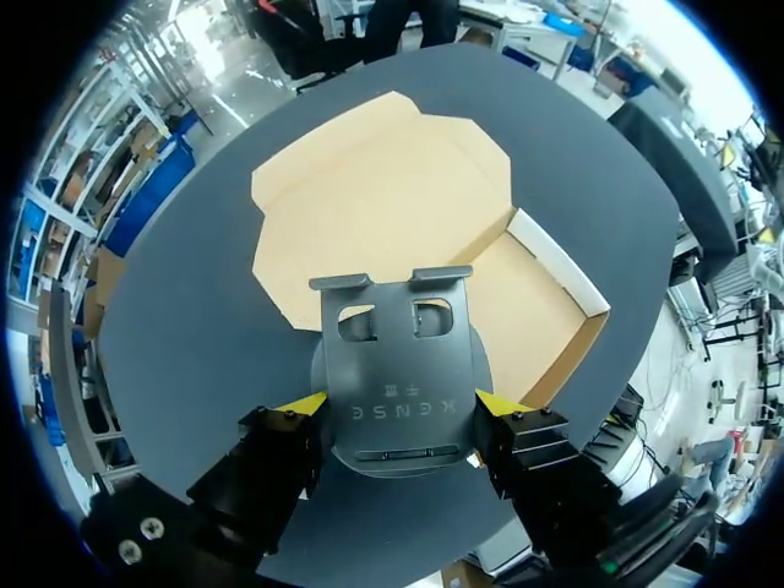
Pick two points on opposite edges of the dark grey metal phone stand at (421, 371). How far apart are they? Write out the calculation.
Physical span: about 6.0 cm
Endpoints: (327, 380), (473, 367)
Span in pixels = sqrt((473 - 327)^2 + (380 - 367)^2) = 147 px
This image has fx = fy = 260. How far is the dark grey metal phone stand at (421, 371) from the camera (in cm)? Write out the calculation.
Depth = focal length * physical span / span in pixels = 260 * 6.0 / 147 = 10.6 cm
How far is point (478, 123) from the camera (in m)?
0.312
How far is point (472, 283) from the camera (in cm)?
25.6
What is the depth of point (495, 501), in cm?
20.3
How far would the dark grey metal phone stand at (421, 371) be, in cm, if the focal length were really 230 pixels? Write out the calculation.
Depth = focal length * physical span / span in pixels = 230 * 6.0 / 147 = 9.4 cm
